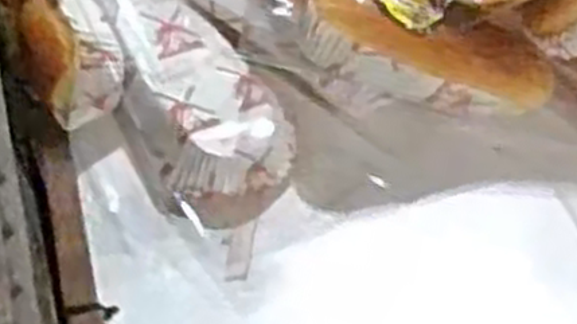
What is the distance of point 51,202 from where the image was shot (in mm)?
572

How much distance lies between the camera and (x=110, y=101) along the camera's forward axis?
23.25 inches

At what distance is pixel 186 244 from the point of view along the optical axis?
57.2 cm

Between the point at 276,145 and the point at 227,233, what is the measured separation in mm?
56

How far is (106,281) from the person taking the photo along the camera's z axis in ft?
1.82

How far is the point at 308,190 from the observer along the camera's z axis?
1.936 feet

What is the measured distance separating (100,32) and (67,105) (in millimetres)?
45

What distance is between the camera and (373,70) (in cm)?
55.2

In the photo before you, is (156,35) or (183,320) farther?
(156,35)

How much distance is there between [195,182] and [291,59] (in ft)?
0.30

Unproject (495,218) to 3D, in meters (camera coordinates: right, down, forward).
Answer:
(0.115, 0.031, 0.573)

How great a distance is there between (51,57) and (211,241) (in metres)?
0.14

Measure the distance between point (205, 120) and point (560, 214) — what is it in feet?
0.67

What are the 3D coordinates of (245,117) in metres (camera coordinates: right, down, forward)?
(-0.024, -0.025, 0.570)

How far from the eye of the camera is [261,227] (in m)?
0.57

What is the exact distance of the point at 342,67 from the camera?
55.1 cm

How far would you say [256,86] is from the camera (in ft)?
1.93

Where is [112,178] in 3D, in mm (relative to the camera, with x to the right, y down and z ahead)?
(-101, 9, 599)

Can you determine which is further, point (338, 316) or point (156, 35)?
point (156, 35)

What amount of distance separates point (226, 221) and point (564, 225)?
186 millimetres

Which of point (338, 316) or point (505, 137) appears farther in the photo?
point (505, 137)
